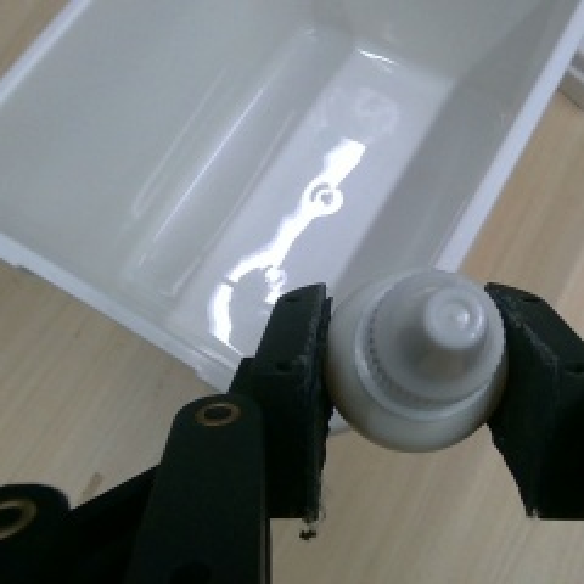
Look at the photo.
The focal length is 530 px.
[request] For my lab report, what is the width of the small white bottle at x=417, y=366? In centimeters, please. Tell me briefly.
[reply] Around 2.9 cm across.
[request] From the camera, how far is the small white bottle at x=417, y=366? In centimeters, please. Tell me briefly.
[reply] 7.9 cm, roughly.
